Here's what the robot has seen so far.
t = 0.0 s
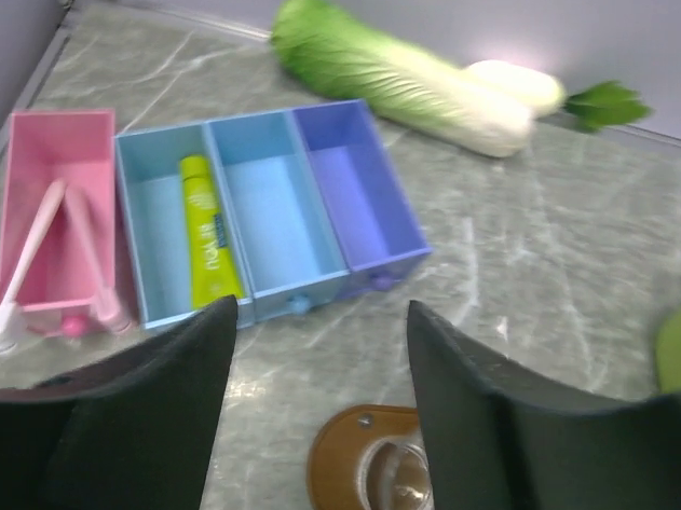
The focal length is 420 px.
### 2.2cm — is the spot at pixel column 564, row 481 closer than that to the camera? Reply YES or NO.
NO

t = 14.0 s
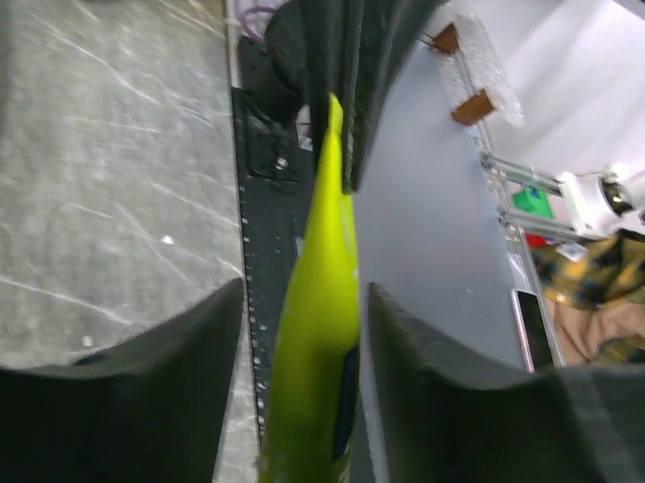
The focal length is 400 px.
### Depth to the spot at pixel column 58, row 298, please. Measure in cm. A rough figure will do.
30

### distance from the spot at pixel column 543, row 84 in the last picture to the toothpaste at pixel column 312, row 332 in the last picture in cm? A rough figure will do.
131

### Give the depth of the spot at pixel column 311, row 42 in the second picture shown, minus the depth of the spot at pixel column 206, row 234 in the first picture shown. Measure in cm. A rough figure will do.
-28

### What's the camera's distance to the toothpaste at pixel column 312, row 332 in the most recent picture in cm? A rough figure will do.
10

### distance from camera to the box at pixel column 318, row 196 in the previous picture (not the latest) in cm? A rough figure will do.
35

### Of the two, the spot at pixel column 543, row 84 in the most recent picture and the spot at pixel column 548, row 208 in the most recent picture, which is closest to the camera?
spot at pixel column 548, row 208 in the most recent picture

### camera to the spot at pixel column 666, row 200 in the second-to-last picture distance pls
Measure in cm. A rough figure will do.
54

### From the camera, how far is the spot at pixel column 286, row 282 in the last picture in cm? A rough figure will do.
41

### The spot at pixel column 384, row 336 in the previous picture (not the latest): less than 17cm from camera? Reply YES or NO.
NO

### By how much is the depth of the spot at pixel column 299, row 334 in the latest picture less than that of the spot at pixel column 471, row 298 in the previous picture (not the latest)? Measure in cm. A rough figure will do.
33

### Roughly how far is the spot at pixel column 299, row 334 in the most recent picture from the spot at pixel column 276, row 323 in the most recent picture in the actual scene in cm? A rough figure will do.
30

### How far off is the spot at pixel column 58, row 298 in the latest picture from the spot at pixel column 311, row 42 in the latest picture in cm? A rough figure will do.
30

